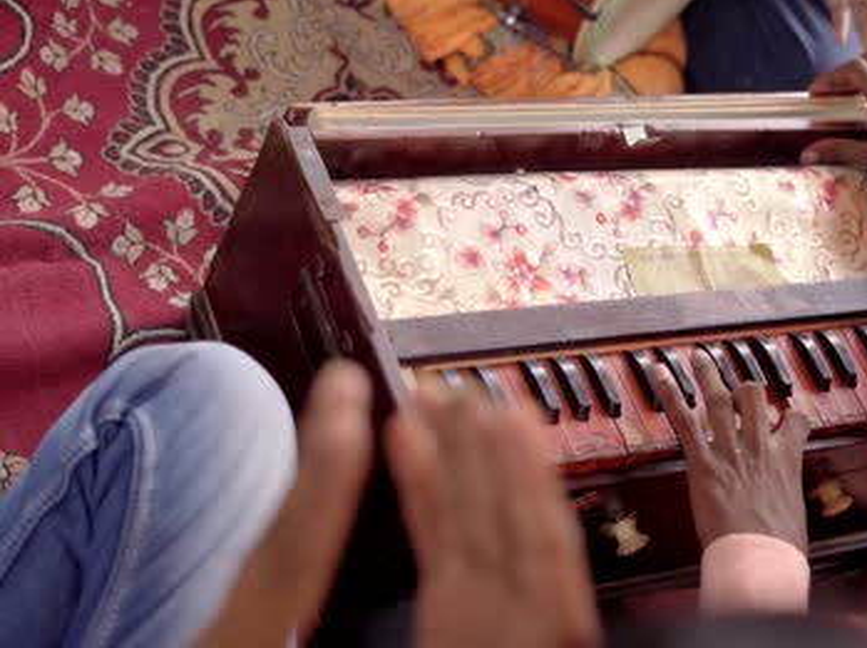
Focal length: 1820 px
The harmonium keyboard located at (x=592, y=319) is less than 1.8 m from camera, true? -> yes
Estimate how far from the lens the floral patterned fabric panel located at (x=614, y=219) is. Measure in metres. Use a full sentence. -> Along the camera's viewing axis, the floral patterned fabric panel located at (x=614, y=219) is 1.42 m out.
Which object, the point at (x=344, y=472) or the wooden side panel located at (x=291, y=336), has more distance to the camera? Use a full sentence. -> Of the pair the point at (x=344, y=472) and the wooden side panel located at (x=291, y=336), the one farther out is the wooden side panel located at (x=291, y=336).
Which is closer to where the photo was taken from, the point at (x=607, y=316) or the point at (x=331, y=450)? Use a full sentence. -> Of the point at (x=607, y=316) and the point at (x=331, y=450), nearest the camera position is the point at (x=331, y=450).
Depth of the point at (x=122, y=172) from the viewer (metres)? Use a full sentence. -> Along the camera's viewing axis, the point at (x=122, y=172) is 1.66 m out.
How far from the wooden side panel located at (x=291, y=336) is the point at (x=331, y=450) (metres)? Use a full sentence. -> Between the point at (x=331, y=450) and the wooden side panel located at (x=291, y=336), the distance is 0.64 m.
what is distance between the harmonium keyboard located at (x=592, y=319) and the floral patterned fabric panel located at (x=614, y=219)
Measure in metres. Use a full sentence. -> Taking depth into account, the harmonium keyboard located at (x=592, y=319) and the floral patterned fabric panel located at (x=614, y=219) are 0.11 m apart.
